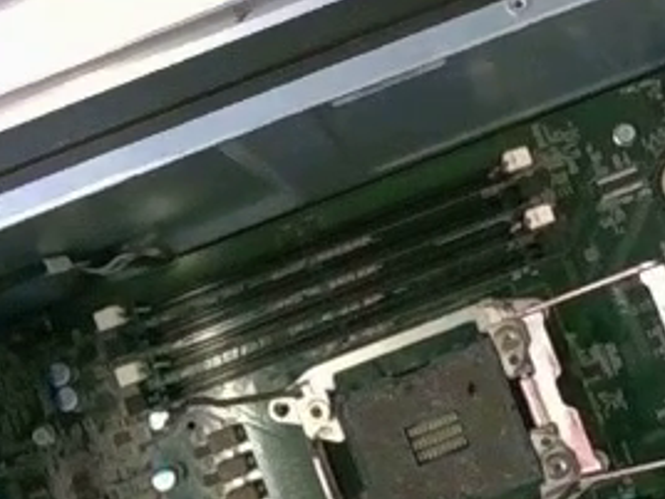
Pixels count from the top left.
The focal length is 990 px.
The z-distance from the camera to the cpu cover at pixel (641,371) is thirty-three centimetres.
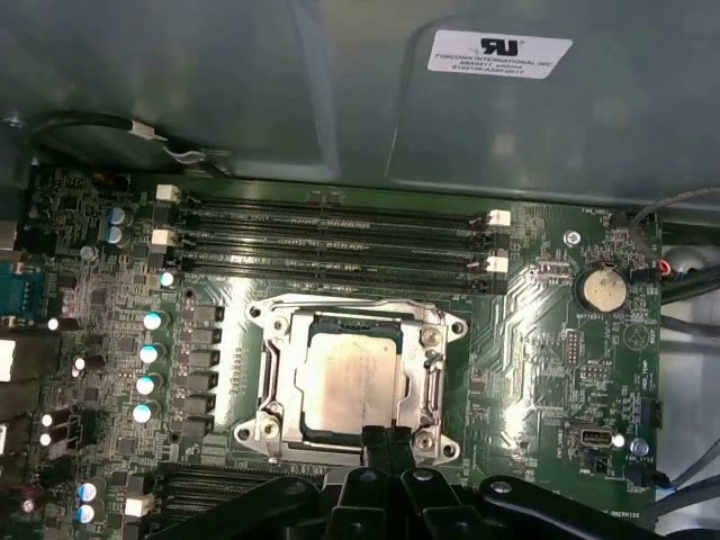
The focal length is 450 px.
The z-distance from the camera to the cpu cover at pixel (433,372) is twenty centimetres.
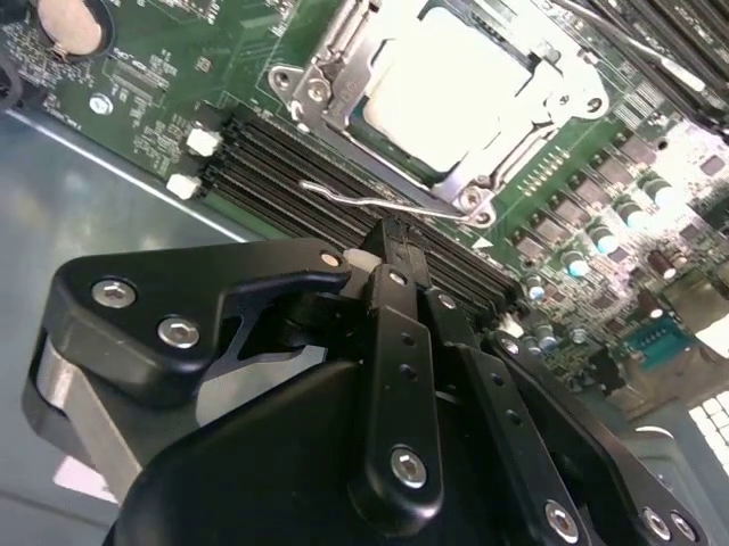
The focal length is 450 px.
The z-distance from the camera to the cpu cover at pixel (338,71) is fifteen centimetres.
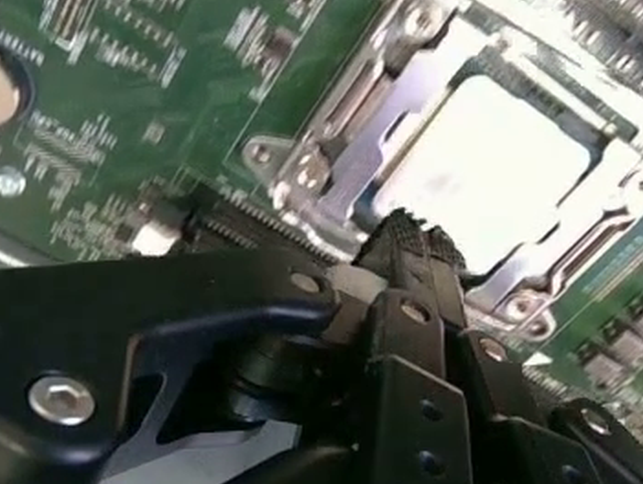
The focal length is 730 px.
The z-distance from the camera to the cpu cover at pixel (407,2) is sixteen centimetres.
